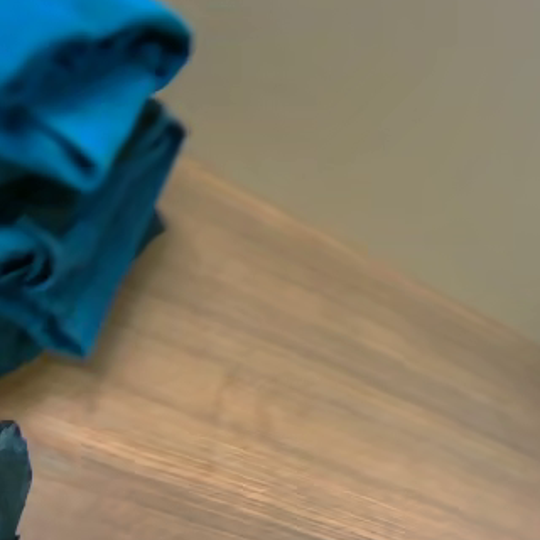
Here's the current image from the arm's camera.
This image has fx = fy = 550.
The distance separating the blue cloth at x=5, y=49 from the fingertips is 0.235 meters.
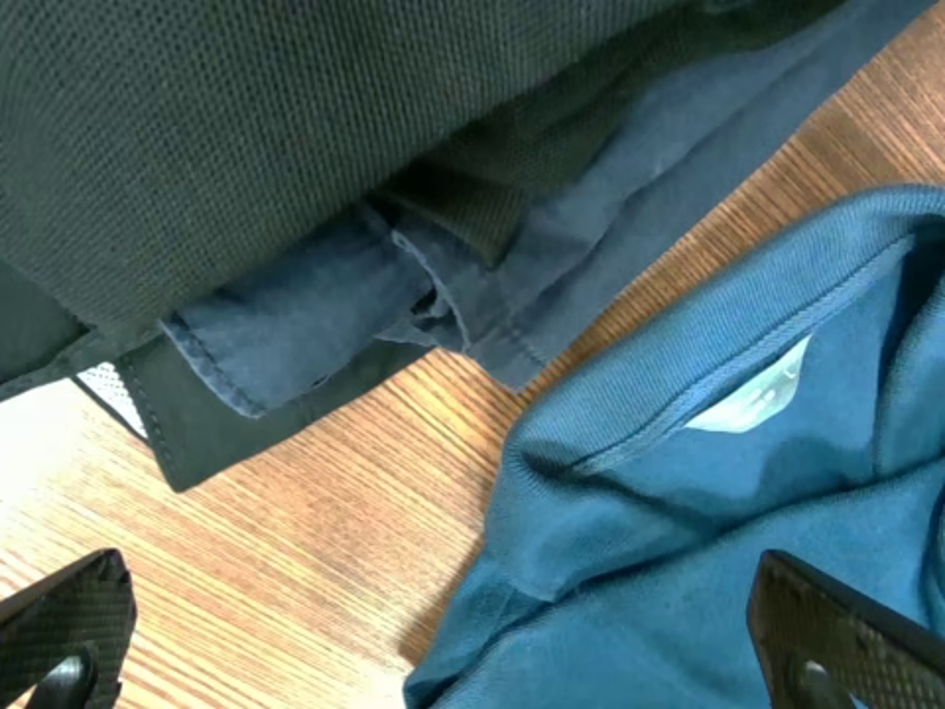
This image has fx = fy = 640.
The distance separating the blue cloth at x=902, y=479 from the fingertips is 0.193 meters.
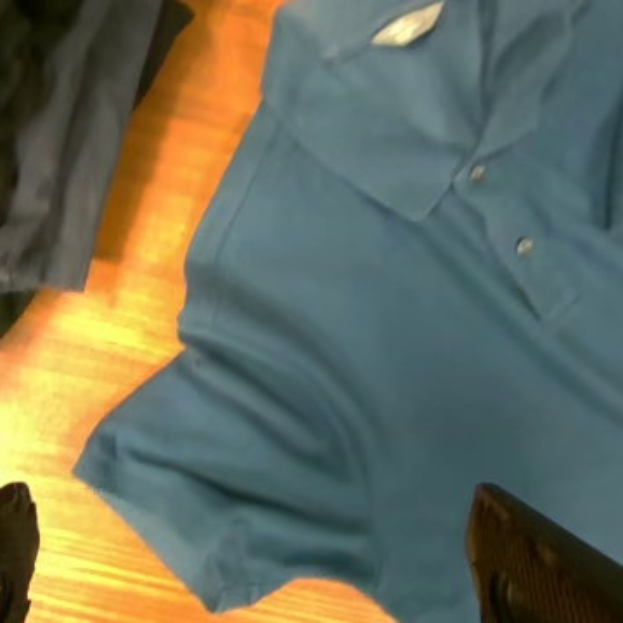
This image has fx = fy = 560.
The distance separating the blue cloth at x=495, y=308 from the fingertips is 0.325 meters.
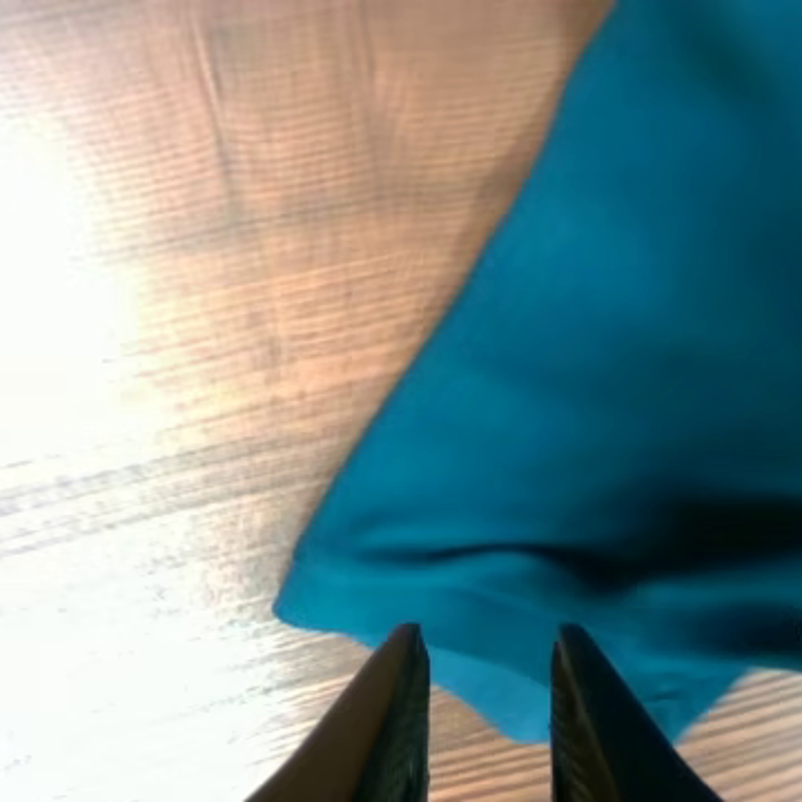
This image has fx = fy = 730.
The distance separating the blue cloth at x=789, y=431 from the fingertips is 0.160 meters.
